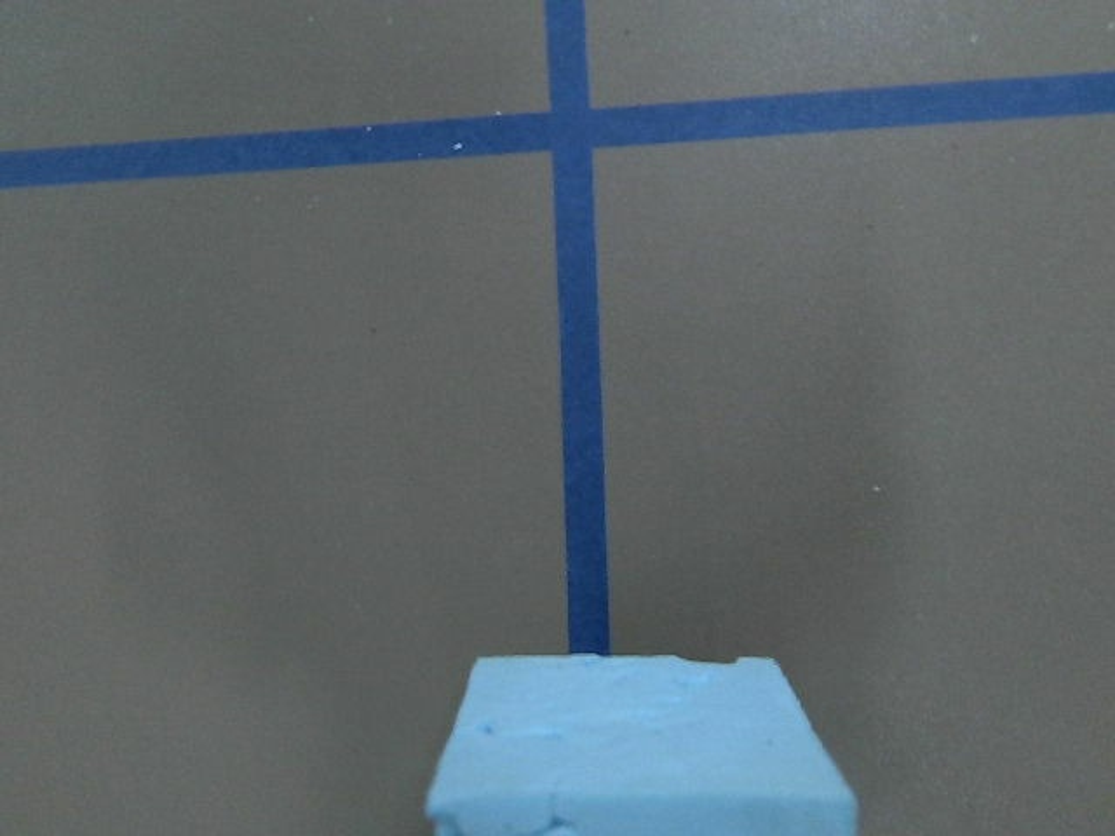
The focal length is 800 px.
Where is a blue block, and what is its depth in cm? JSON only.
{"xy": [567, 744], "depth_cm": 12.2}
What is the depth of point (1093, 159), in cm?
19.0
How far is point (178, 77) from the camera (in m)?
0.209
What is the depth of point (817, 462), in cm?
19.1
